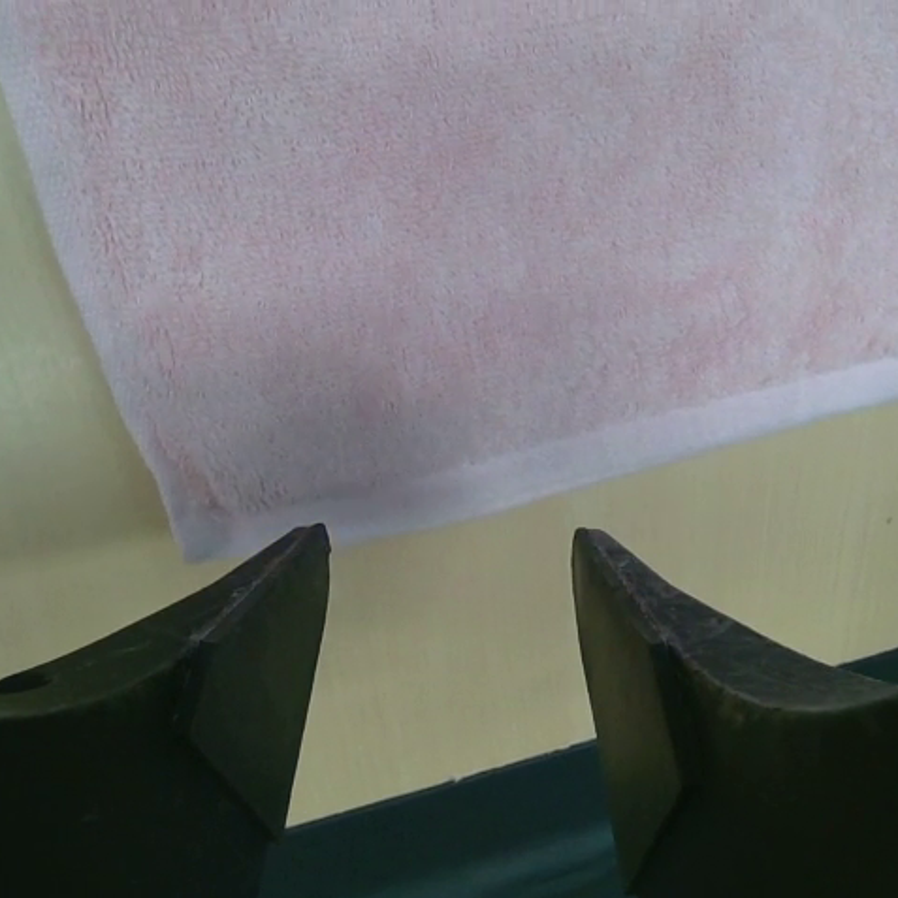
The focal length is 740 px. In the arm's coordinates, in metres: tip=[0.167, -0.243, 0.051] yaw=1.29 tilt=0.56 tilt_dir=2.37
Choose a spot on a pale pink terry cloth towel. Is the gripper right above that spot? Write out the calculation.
Pale pink terry cloth towel: at (416, 262)
Going straight down, the gripper lands at: (407, 462)
Error right in the image ~ 0.004 m
Error up in the image ~ 0.050 m
Image right, in the arm's axes = (cos(yaw), sin(yaw)) = (cos(1.29), sin(1.29)) = (0.277, 0.961)
Image up, in the arm's axes = (-sin(yaw), cos(yaw)) = (-0.961, 0.277)
Move = error right * image right + error up * image up = 0.004 * (0.277, 0.961) + 0.050 * (-0.961, 0.277) = (-0.047, 0.018) m
Target = tip + move = (0.167, -0.243) + (-0.047, 0.018) = (0.120, -0.225) m
Length of the move = sqrt((-0.047)**2 + 0.018**2) = 0.050 m
Lined up (within 0.02 m)? 0.050 >= 0.02, so no
